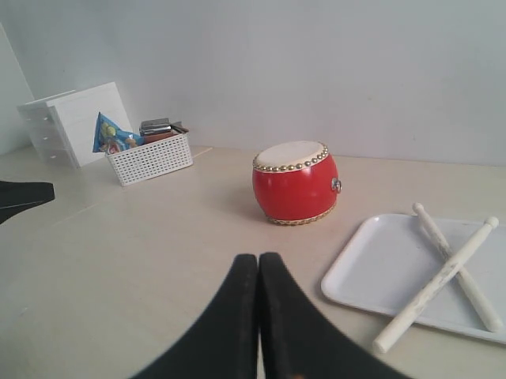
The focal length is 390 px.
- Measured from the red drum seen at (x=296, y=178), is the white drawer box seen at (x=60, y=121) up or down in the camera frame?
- Up
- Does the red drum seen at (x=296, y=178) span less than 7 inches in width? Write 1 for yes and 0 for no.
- 1
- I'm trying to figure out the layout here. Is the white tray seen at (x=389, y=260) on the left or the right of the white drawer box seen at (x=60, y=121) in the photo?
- Right
